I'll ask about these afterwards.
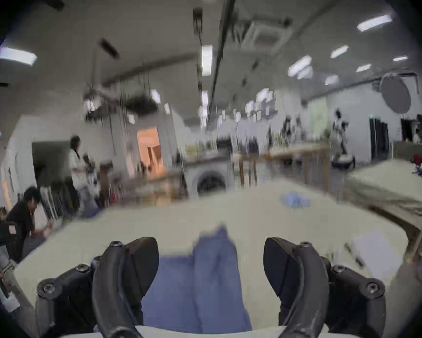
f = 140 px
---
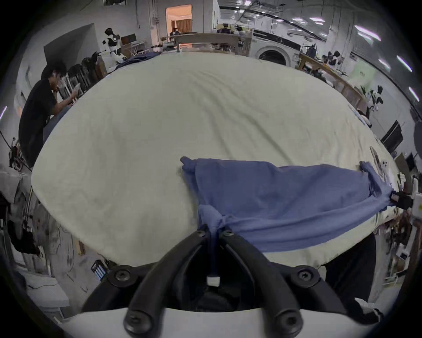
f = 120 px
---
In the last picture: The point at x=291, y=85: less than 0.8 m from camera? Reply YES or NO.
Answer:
YES
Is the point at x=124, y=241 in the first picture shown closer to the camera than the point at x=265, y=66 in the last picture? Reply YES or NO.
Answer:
NO
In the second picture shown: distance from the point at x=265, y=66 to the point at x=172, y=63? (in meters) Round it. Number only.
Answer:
0.5
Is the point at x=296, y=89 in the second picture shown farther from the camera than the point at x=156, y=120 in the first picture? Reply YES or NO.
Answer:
NO
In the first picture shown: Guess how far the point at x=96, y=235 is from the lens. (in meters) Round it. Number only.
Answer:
0.6
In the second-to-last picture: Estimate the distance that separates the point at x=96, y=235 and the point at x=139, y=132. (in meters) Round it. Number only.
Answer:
6.6
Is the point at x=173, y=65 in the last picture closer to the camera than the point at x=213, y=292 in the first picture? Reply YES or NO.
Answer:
NO
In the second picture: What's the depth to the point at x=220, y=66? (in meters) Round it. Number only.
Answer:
0.4
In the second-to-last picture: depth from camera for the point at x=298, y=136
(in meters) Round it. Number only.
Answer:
3.8
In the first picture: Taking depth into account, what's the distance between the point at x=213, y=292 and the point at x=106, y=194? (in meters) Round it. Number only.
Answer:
4.2
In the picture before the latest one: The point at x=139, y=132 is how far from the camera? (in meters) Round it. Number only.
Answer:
6.2
